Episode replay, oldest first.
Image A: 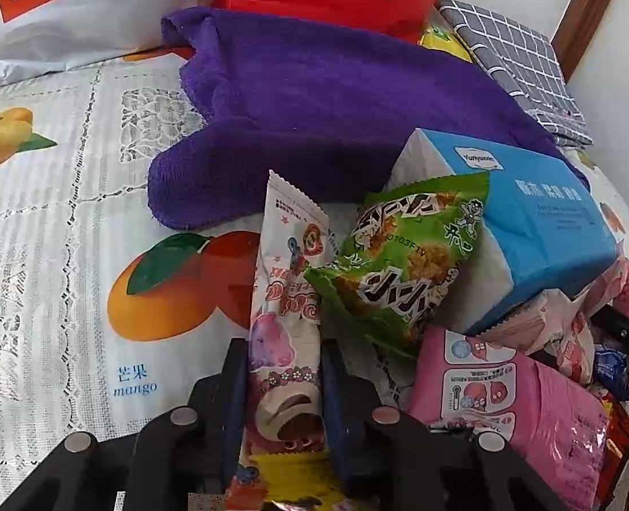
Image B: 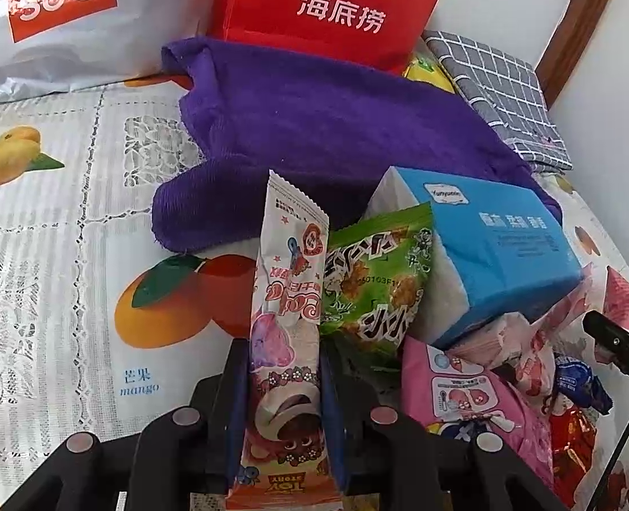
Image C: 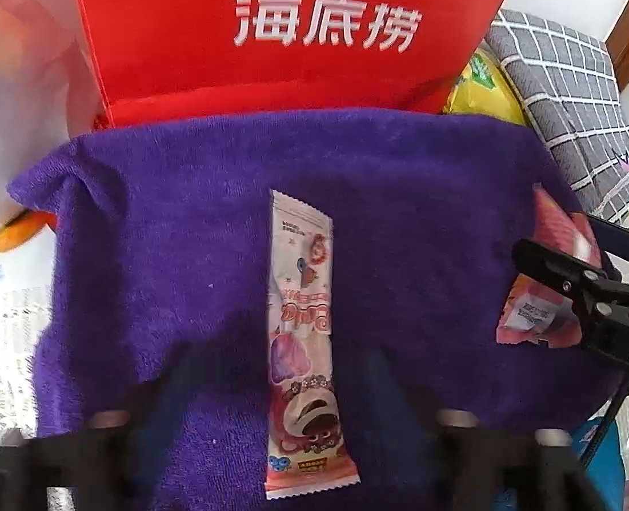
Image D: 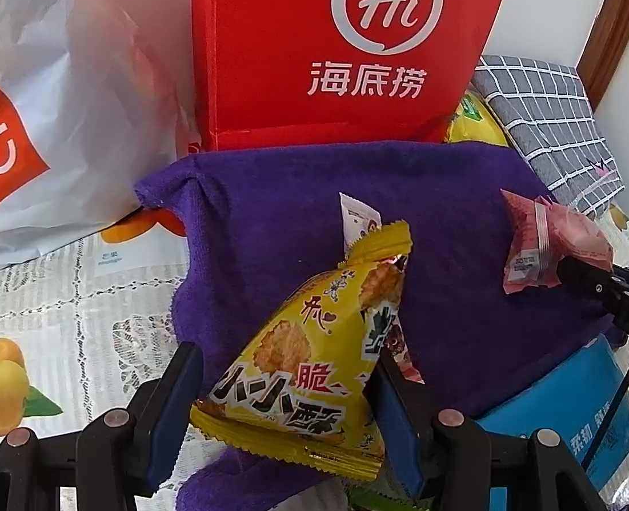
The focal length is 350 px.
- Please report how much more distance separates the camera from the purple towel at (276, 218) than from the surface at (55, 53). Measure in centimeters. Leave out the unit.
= 14
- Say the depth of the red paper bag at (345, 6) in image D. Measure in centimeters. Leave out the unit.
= 17
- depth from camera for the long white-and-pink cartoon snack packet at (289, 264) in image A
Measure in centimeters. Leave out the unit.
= 12
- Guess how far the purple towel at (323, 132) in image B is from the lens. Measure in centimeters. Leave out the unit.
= 28
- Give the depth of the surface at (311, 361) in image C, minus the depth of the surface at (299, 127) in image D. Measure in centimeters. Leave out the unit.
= -12
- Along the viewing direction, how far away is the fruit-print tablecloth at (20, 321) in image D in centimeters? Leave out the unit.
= 16
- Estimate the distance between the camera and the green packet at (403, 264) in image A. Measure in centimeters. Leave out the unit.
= 11
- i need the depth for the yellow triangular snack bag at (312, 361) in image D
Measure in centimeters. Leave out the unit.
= 9
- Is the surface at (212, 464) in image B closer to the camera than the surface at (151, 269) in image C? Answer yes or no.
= yes
